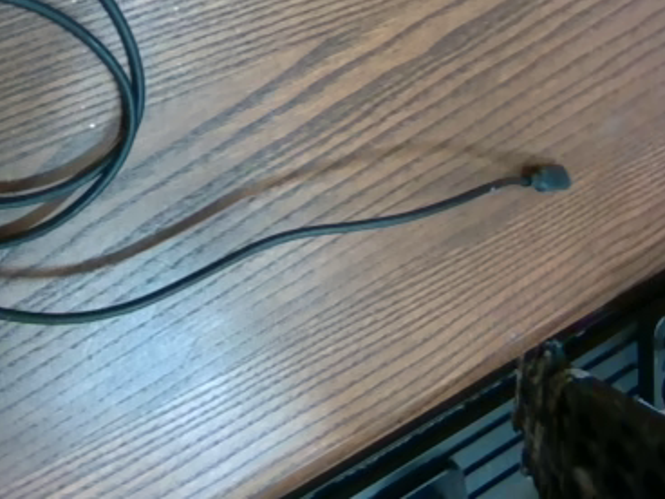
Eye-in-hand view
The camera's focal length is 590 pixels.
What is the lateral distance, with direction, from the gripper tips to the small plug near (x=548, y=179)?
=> Right by 14.4 cm.
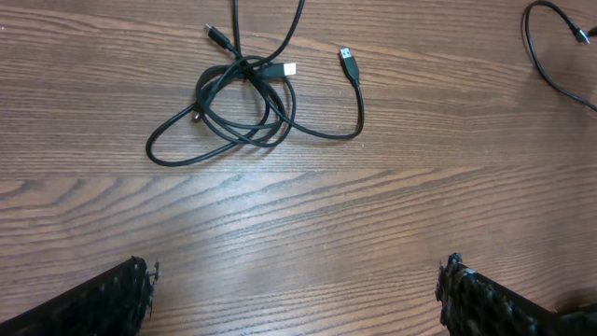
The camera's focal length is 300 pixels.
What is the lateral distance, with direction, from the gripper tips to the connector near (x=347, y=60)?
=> Right by 5.9 cm.
